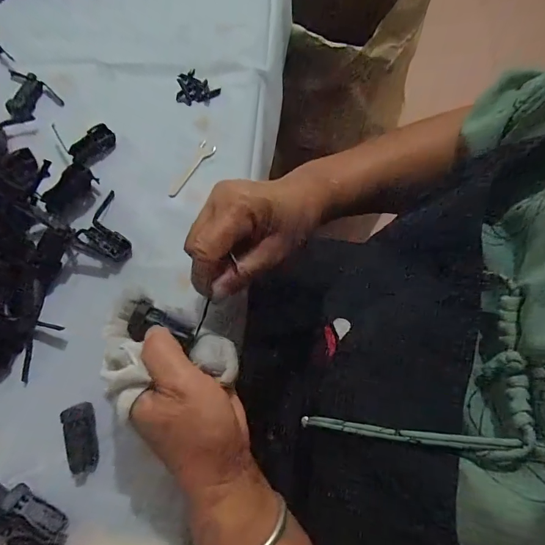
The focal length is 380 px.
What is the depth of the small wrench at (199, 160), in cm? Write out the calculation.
Edge pixels: (207, 142), (170, 198)
Physical size across the view: about 6.5 cm
Size in the image = sqrt((207 - 170)^2 + (198 - 142)^2) = 67 px
Distance from the camera = focal length * physical size / size in the image = 380 * 6.5 / 67 = 36.9 cm
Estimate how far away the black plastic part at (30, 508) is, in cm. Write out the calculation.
Edge pixels: (0, 491), (67, 525)
Physical size across the view: about 5.4 cm
Size in the image = sqrt((67 - 0)^2 + (525 - 491)^2) = 75 px
Distance from the camera = focal length * physical size / size in the image = 380 * 5.4 / 75 = 27.4 cm
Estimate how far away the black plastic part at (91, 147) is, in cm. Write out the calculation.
Edge pixels: (74, 162), (110, 129)
Physical size across the view: about 4.9 cm
Size in the image = sqrt((110 - 74)^2 + (162 - 129)^2) = 49 px
Distance from the camera = focal length * physical size / size in the image = 380 * 4.9 / 49 = 38.0 cm
